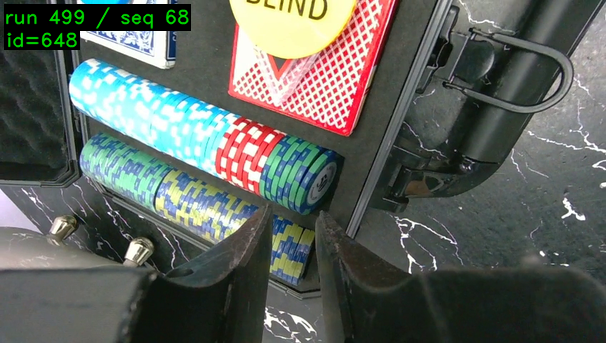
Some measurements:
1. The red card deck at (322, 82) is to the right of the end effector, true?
Yes.
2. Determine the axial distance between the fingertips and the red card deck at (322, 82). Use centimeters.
3.3
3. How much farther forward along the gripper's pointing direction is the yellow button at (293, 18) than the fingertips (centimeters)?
3.3
